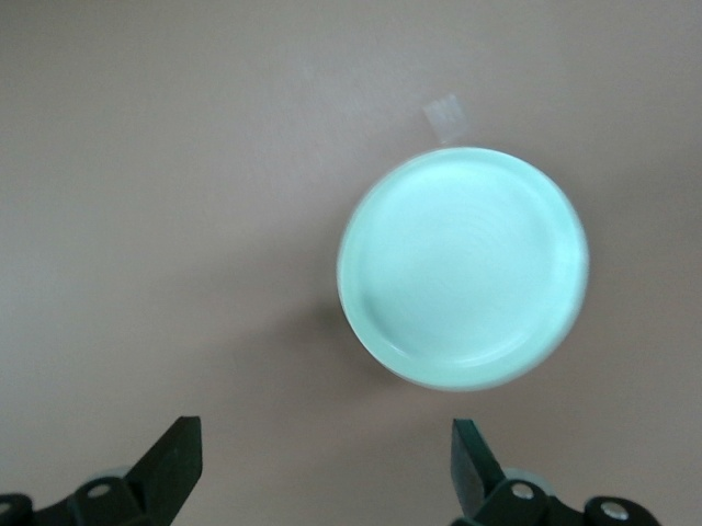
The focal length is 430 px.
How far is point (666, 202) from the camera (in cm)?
32.7
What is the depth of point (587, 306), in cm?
34.6
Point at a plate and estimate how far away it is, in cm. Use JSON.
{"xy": [462, 265], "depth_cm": 33.4}
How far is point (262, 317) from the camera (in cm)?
34.5
